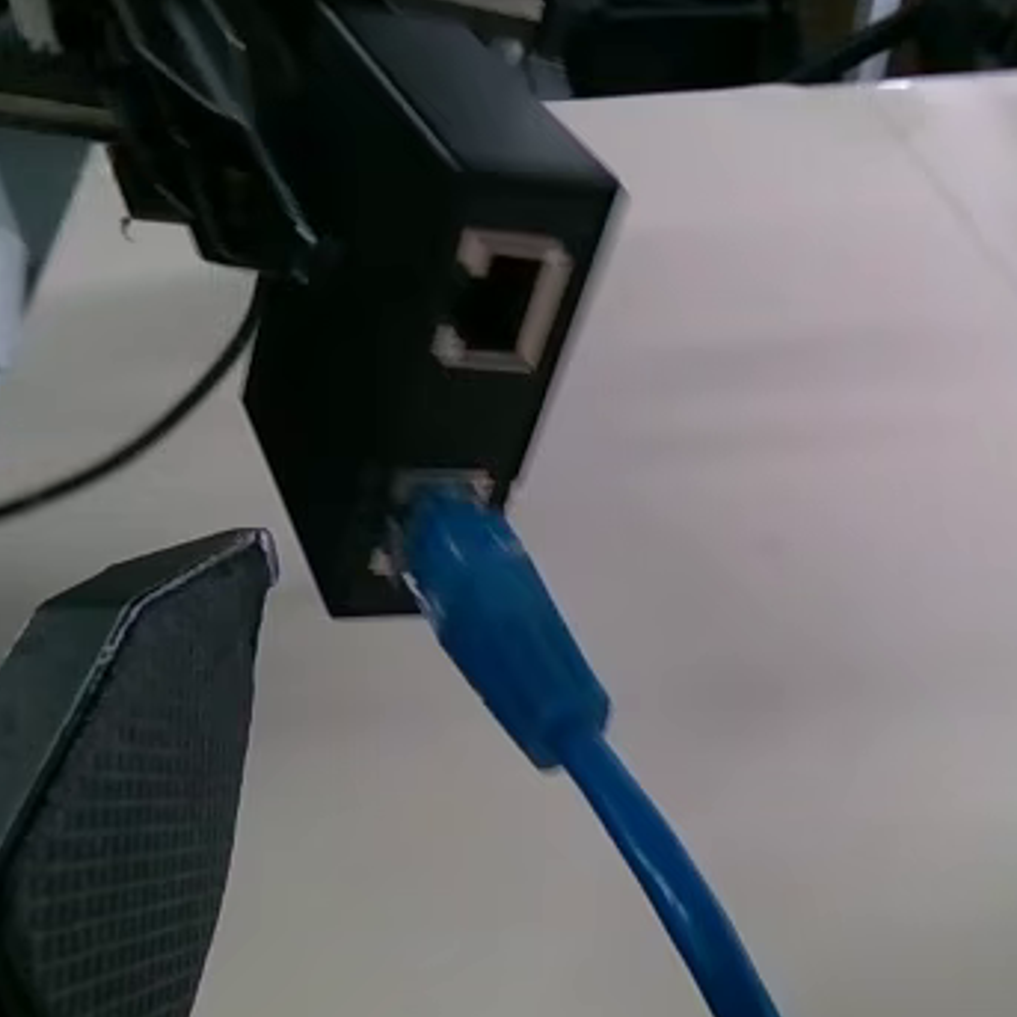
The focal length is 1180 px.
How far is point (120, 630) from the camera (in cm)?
7.3
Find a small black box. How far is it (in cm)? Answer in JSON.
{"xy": [404, 363], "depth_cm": 13.3}
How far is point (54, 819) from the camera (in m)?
0.062
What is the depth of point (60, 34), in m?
0.180
